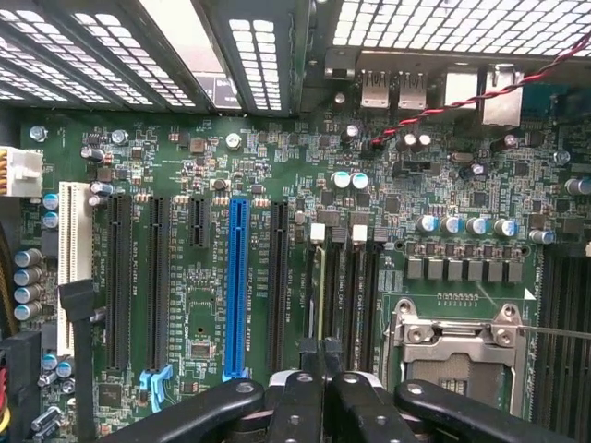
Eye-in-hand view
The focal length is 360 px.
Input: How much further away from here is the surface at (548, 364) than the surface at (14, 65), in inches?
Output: It's 2.4 inches farther away.
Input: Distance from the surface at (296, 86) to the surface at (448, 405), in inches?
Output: My estimate is 4.7 inches.
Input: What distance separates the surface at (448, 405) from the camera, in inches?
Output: 3.4 inches, roughly.
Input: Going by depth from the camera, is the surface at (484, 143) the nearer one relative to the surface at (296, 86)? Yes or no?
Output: no
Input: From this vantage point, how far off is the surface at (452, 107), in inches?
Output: 5.8 inches, roughly.
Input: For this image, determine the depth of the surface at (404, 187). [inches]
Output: 7.4 inches, roughly.
